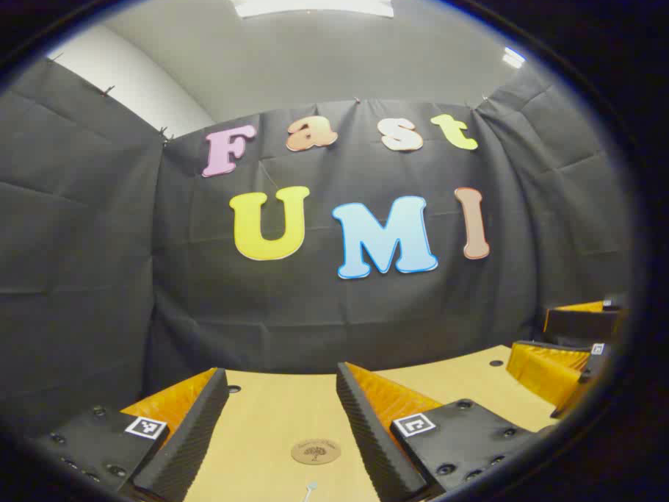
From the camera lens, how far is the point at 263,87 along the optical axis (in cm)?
203.6

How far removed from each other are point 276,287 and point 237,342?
0.328 metres

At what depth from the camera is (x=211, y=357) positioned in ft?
2.726

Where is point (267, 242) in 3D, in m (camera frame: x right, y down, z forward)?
(-0.288, -0.045, 0.988)

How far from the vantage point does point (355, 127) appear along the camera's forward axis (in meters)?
1.183

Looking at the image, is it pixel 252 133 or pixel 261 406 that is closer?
pixel 261 406

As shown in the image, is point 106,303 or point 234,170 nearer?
point 106,303

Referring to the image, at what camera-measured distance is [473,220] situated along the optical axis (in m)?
1.027

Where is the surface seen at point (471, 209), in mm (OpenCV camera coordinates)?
(717, -239, 1041)

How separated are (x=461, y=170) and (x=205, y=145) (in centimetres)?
150.2

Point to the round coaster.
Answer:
(316, 451)

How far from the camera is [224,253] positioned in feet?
3.157

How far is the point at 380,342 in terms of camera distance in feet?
2.981

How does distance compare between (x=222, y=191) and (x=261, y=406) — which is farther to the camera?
(x=222, y=191)

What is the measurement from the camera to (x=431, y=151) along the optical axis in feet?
3.783

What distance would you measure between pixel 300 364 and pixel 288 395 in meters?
0.280

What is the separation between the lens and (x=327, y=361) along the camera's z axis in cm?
88.3

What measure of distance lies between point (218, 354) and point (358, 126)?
153.2cm
